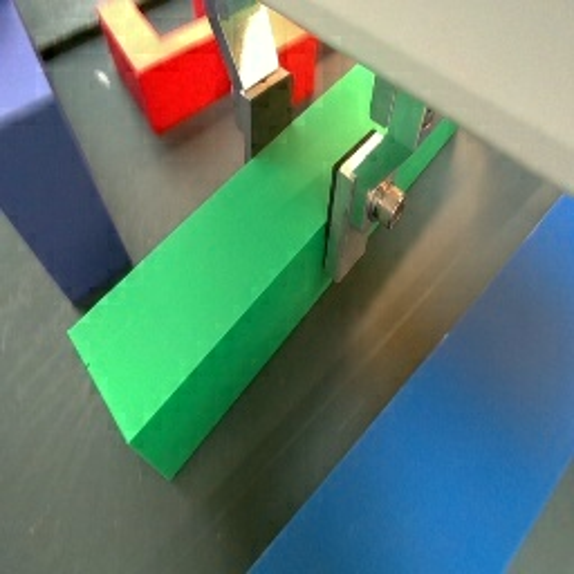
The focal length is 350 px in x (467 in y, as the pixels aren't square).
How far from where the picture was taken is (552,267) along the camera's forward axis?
4.45 inches

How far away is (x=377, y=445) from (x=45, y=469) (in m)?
0.12

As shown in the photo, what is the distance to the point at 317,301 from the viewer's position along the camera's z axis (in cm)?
15.4

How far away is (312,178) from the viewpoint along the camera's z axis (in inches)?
5.96

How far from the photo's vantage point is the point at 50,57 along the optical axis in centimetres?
24.4

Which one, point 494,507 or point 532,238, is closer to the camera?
point 494,507

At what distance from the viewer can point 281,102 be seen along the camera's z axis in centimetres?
15.4

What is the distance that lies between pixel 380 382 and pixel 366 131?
87 mm

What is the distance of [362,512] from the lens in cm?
8.5

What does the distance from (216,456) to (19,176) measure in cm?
9.9

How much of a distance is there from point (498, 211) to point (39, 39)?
0.971 feet

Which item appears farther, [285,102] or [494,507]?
[285,102]

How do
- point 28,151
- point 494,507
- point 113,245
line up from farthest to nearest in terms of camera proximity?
1. point 113,245
2. point 28,151
3. point 494,507

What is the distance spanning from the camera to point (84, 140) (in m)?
0.21

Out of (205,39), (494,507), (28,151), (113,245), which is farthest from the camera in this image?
(205,39)

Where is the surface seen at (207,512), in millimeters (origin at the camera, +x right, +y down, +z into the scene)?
(-25, 57, 120)

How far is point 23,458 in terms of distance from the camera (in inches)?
5.08

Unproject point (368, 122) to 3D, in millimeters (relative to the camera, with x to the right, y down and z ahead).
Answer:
(42, -60, 167)

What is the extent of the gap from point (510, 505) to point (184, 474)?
99 millimetres

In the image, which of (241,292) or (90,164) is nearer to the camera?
(241,292)

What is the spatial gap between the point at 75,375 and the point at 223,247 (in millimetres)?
73

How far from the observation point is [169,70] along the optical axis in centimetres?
19.0

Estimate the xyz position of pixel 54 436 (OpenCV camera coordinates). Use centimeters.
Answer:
(-8.6, 4.2, 13.2)
